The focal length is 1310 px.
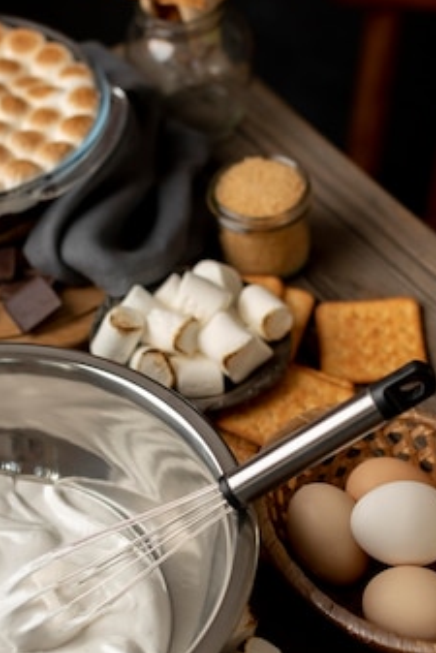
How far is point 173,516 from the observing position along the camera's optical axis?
986 millimetres

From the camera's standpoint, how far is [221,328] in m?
1.14

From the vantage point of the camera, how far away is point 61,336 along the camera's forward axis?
1.24 metres

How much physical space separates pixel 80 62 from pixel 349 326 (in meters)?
0.40

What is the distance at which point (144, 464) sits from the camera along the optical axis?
103 centimetres

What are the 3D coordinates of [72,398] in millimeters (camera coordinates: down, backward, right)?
(57, -1038, -115)

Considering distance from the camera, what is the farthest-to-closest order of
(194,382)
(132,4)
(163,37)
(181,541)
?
1. (132,4)
2. (163,37)
3. (194,382)
4. (181,541)

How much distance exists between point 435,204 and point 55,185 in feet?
2.15

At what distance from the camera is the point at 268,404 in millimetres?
1175

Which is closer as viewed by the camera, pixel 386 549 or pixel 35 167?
pixel 386 549

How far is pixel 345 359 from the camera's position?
123 centimetres

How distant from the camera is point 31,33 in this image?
4.58 feet

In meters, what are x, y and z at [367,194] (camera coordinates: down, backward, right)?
(-0.14, -1.40, 0.16)

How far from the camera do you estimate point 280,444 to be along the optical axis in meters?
0.89

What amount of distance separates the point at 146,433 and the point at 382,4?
793 millimetres

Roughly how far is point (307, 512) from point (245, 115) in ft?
2.04

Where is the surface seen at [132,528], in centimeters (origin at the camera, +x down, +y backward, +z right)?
(15, -100, -7)

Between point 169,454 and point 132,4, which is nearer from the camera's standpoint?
point 169,454

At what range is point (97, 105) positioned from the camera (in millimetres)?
1320

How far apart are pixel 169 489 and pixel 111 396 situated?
0.08m

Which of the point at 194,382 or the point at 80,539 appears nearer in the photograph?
the point at 80,539

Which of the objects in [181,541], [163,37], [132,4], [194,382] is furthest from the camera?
[132,4]

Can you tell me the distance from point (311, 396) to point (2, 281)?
328 millimetres
